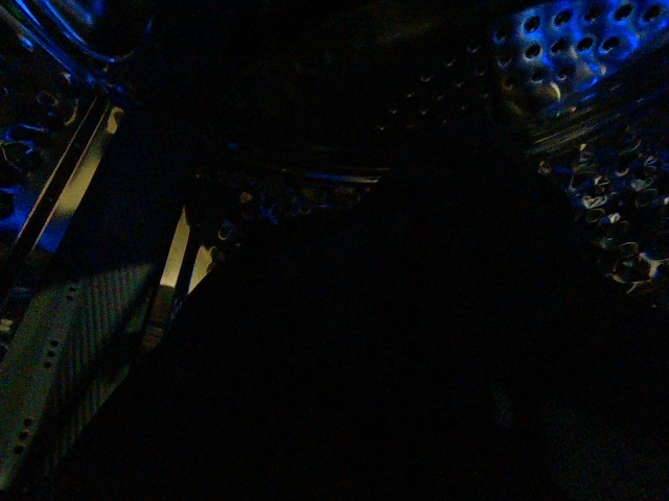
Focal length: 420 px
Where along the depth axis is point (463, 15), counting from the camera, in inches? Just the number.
10.1
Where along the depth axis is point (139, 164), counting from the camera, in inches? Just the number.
10.6
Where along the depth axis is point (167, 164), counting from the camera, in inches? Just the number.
11.1
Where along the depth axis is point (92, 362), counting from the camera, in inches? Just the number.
7.6
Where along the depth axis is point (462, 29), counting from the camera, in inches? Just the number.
10.5
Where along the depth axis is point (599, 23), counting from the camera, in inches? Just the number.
10.3
